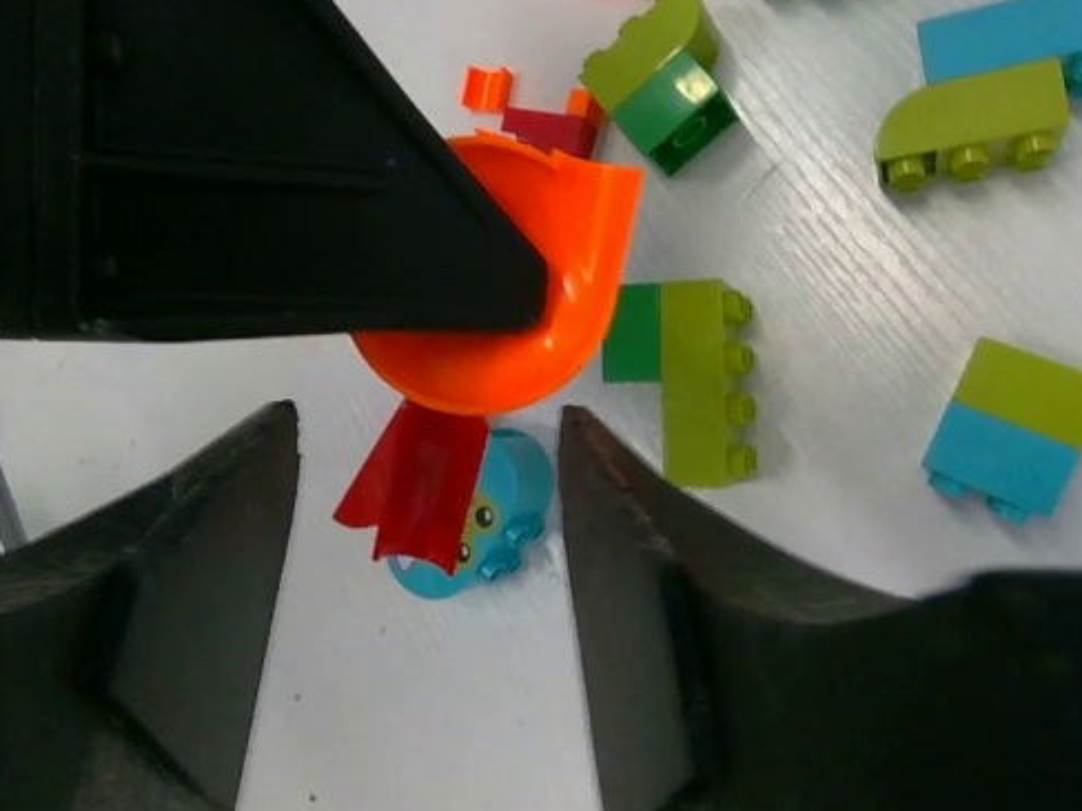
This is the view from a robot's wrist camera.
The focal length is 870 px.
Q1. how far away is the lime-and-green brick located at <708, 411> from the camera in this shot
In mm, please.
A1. 262 millimetres

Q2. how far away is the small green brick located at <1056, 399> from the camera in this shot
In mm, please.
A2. 220 millimetres

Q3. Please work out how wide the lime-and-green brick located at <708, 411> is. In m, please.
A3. 0.024 metres

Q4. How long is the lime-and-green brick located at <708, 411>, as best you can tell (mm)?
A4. 62 millimetres

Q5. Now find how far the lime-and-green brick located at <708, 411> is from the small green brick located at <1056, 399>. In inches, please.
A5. 3.5 inches

